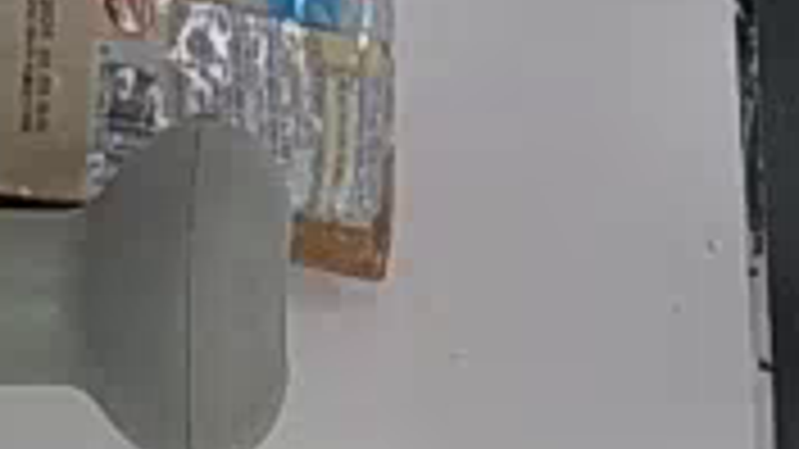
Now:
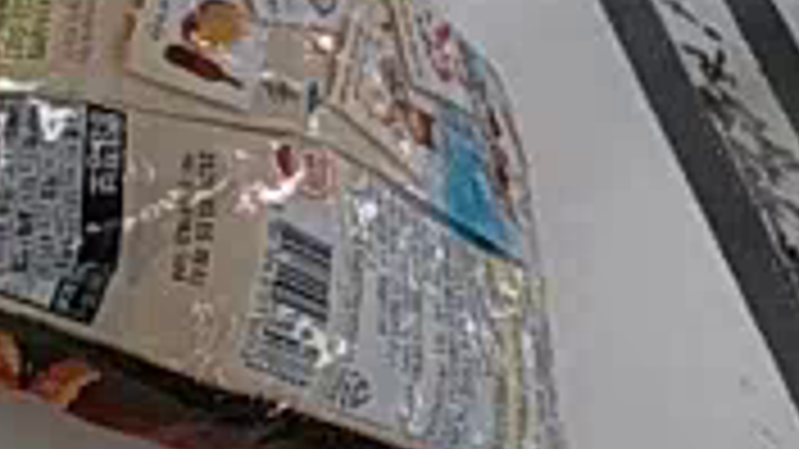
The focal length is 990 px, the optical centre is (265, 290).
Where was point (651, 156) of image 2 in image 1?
[711, 2]
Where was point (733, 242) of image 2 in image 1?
[793, 13]
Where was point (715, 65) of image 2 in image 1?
out of view
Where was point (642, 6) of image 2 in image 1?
out of view
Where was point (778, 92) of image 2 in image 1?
out of view
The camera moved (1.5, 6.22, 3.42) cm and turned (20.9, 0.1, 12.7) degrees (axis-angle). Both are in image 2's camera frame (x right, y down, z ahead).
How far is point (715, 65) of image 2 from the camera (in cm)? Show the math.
Match in image 1: out of view, so can't triangulate
Estimated depth ≈ 253.6 cm
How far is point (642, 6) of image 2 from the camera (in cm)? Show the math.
Match in image 1: out of view, so can't triangulate
Estimated depth ≈ 247.5 cm
